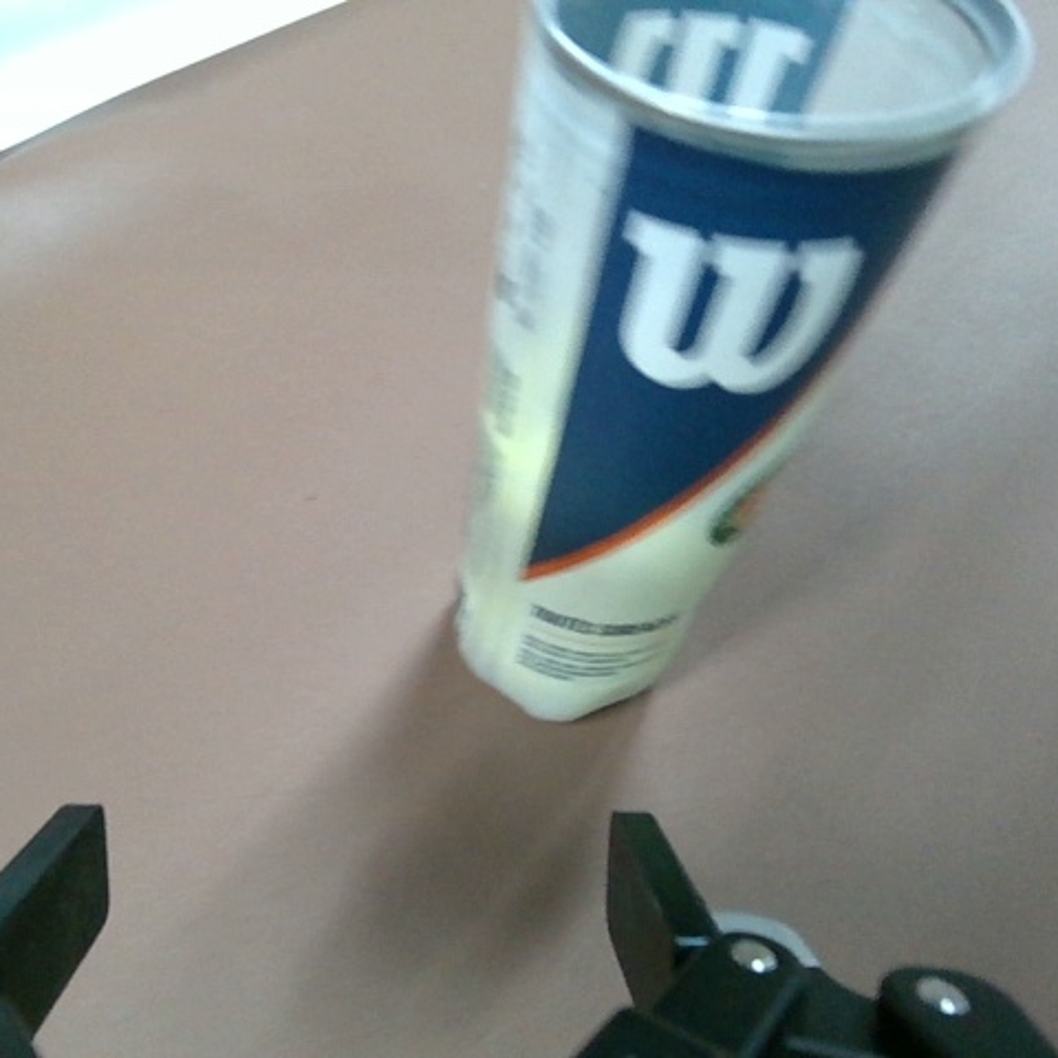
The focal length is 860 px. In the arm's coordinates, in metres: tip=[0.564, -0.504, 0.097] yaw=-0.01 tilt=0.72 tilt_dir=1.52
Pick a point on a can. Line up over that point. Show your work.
Can: at (726, 170)
Spot straight below the gripper: (369, 960)
Offset right in the picture: about 0.054 m
Offset up in the picture: about 0.066 m
Picture right, in the arm's axes = (cos(yaw), sin(yaw)) = (cos(-0.01), sin(-0.01)) = (1.000, -0.010)
Picture up, in the arm's axes = (-sin(yaw), cos(yaw)) = (0.010, 1.000)
Move = offset right * picture right + offset up * picture up = 0.054 * (1.000, -0.010) + 0.066 * (0.010, 1.000) = (0.055, 0.065) m
Goal = tip + move = (0.564, -0.504) + (0.055, 0.065) = (0.619, -0.439) m
Distance to move = sqrt(0.055^2 + 0.065^2) = 0.085 m
Lined up to begin with (within 0.02 m)? 0.085 >= 0.02, so no
